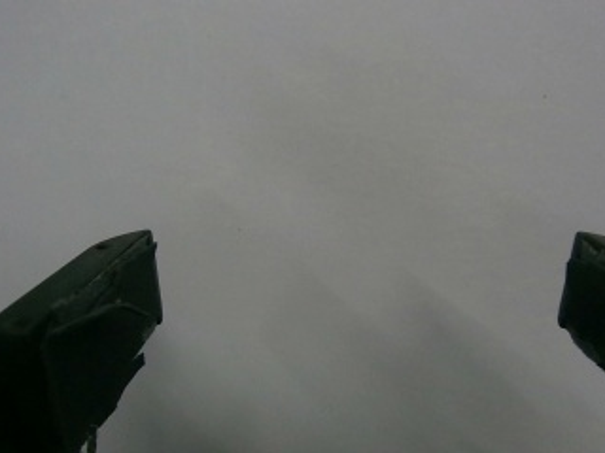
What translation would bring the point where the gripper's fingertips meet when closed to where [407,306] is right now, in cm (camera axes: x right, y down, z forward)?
(2.2, 2.0, 2.3)

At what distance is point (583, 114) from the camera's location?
0.155 m

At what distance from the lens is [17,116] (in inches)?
6.40

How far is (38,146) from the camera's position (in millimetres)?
158

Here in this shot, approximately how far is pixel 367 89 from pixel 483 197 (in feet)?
0.200

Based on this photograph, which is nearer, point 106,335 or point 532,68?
point 106,335

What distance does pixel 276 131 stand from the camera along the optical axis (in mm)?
157

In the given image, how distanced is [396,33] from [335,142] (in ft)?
0.194

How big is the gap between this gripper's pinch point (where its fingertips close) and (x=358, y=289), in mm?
30

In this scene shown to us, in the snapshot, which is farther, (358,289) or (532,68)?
(532,68)

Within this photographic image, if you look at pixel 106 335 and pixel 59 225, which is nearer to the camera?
pixel 106 335

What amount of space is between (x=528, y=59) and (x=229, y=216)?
136 mm

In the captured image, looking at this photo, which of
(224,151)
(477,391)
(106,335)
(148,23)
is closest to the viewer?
(106,335)

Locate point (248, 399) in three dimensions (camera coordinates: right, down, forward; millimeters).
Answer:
(-17, 54, 128)

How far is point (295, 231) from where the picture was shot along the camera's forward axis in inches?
5.68

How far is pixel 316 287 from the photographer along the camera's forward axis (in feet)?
0.453

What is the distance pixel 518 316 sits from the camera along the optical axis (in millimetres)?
133

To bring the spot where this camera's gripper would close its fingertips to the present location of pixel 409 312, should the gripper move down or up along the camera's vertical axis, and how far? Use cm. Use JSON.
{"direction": "down", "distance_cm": 2.2}

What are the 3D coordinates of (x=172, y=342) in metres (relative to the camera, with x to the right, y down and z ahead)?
(-0.041, 0.037, 0.134)

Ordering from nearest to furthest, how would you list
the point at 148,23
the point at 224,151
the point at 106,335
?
the point at 106,335 < the point at 224,151 < the point at 148,23

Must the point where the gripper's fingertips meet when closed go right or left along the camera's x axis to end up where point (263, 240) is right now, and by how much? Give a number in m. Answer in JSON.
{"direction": "left", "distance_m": 0.027}

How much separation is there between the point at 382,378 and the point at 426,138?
8.8 centimetres

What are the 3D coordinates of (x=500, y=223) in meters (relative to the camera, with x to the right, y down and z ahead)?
(0.070, -0.001, 0.142)

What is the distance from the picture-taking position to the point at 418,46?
0.552 ft

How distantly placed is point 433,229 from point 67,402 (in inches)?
4.62

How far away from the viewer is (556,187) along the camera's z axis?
14.6cm
